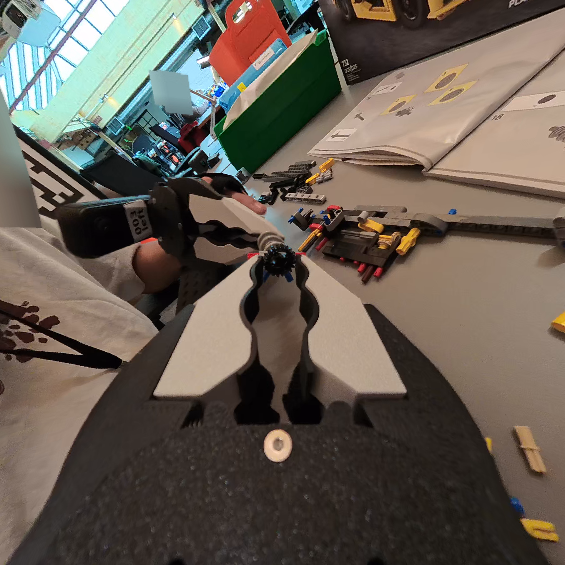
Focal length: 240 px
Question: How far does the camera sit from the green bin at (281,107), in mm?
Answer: Around 487 mm

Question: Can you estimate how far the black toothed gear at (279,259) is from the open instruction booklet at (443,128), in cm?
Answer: Around 21.9 cm

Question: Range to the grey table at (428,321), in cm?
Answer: Around 15.2 cm

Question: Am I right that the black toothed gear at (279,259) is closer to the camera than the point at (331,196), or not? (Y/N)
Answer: Y

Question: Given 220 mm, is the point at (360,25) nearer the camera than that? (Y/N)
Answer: N

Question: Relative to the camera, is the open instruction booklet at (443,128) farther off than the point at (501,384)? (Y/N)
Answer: Y

